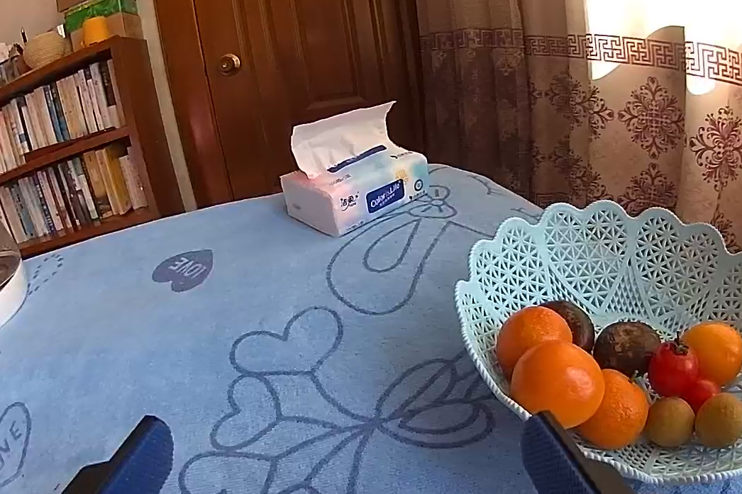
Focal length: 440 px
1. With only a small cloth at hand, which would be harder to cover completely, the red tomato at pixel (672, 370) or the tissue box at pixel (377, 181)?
the tissue box
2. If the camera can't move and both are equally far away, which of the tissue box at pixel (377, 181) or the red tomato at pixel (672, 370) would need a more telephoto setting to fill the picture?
the red tomato
